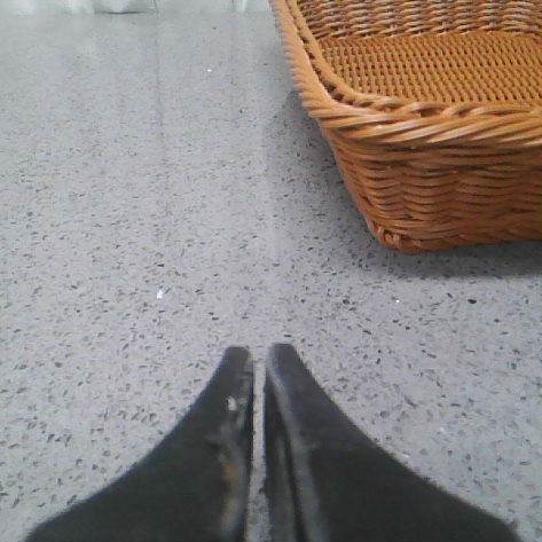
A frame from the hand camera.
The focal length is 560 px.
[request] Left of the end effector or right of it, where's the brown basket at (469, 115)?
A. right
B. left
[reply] A.
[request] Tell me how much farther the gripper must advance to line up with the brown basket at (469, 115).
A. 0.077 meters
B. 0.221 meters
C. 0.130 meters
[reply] A.
